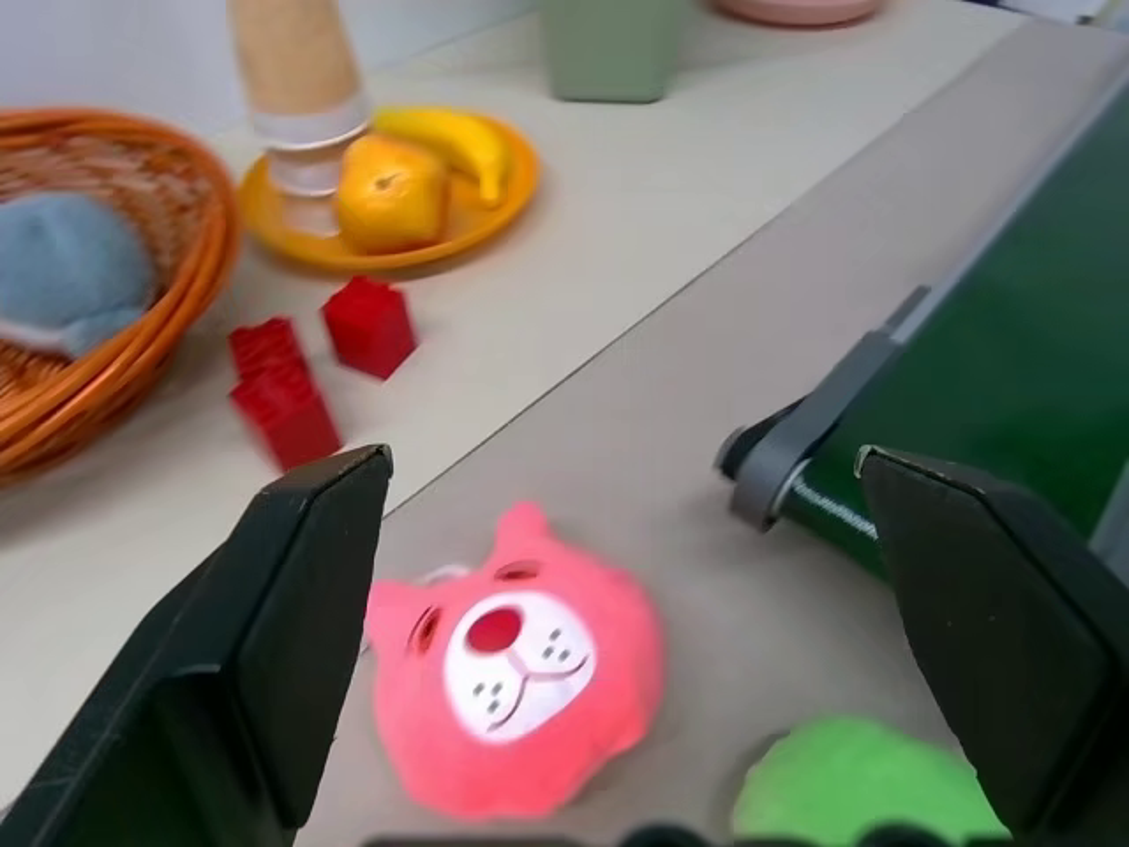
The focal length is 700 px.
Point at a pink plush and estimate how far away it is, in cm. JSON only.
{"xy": [519, 669], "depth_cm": 19.8}
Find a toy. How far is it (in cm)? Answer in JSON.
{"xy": [366, 313], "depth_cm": 33.3}
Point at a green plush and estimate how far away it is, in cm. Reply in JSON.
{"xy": [840, 777], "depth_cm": 18.5}
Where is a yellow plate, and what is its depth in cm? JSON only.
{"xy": [471, 221], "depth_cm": 43.9}
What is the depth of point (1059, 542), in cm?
7.0
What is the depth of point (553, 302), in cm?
39.6
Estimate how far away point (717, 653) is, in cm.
25.3
